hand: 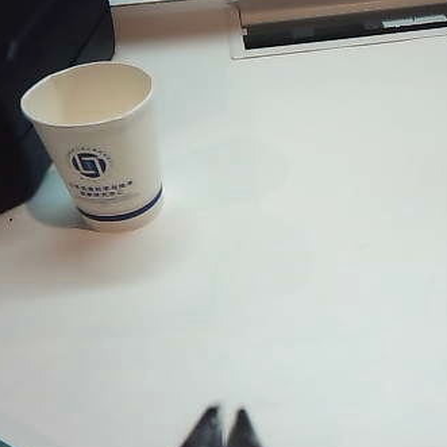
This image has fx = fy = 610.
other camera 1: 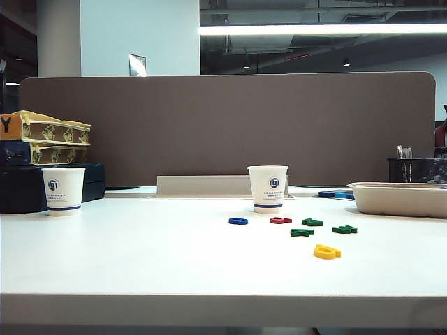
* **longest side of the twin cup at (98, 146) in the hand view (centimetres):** 10.2
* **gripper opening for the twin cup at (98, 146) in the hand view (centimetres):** 6.4
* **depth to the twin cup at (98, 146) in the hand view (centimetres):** 33.4
